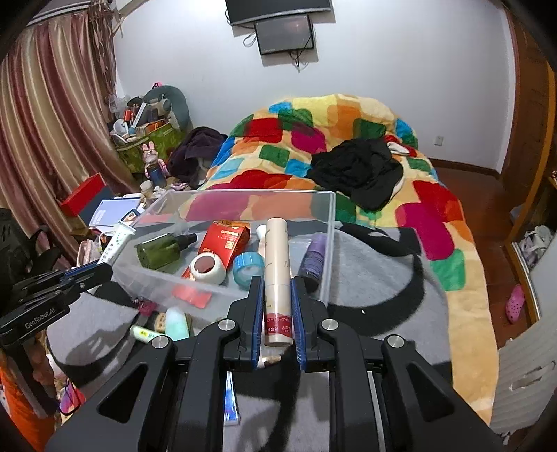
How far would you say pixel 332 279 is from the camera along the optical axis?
238 mm

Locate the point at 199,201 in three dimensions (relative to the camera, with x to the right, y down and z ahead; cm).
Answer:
(-11.2, -4.5, 31.0)

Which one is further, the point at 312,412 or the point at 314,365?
the point at 312,412

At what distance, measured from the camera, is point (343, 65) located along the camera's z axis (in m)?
1.17

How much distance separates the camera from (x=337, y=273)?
0.24 meters

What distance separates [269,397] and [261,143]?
0.77 metres

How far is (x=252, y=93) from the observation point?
1.46 m

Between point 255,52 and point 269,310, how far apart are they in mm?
1777

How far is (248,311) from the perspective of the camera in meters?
0.09

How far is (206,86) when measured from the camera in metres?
1.44

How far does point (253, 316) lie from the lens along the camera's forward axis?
0.09 metres

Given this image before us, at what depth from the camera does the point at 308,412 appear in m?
0.13

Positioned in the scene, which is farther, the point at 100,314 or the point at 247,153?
the point at 247,153

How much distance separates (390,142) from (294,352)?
783mm

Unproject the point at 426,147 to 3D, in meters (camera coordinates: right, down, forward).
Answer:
(1.344, -0.731, 1.436)

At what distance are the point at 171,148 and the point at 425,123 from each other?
203.2 centimetres

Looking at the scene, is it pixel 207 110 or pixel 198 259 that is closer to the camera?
pixel 198 259

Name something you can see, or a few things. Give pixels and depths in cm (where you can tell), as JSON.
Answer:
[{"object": "green bottle", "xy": [163, 250], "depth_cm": 25.9}, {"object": "cream-coloured cylindrical tube", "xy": [277, 278], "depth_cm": 12.0}, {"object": "clear plastic bin", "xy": [327, 223]}, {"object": "purple tube", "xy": [313, 259], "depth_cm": 23.0}, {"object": "grey blanket", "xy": [368, 292], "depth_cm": 21.5}, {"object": "red packet", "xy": [226, 243], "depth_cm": 27.6}]
